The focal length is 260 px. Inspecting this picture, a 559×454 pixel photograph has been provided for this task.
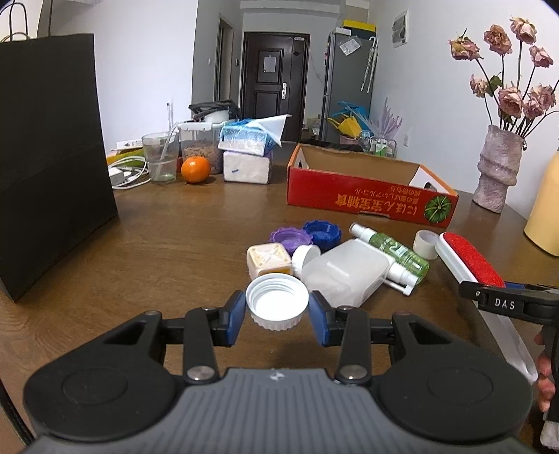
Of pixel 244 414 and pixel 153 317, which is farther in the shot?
pixel 153 317

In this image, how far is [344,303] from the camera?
0.238m

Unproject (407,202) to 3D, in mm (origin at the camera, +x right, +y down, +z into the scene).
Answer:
(232, -54, 428)

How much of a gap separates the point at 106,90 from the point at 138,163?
2835 millimetres

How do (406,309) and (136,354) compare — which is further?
(406,309)

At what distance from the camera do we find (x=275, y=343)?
0.718 ft

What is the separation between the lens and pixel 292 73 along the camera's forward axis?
13.444 feet

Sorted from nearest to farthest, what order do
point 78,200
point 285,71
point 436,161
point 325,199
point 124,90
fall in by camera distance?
point 78,200
point 325,199
point 436,161
point 124,90
point 285,71

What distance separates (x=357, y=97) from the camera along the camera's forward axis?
2.719 metres

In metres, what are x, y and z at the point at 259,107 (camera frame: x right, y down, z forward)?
(-0.349, -2.319, 4.444)

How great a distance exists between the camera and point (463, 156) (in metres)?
1.056

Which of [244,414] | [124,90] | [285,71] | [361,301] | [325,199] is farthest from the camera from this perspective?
[285,71]

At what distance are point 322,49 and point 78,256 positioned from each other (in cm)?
492.3

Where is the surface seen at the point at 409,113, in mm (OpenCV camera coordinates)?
(1024, -933, 1705)

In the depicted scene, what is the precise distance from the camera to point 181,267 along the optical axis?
30.0 cm

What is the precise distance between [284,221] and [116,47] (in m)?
3.286

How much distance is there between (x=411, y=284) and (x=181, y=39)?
9.801 ft

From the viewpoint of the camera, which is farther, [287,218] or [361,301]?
[287,218]

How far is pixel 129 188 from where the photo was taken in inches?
20.06

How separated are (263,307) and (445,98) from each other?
5.484ft

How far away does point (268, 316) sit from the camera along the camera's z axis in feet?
0.493

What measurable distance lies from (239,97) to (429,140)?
3.783 m

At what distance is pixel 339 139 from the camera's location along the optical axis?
2.877 metres
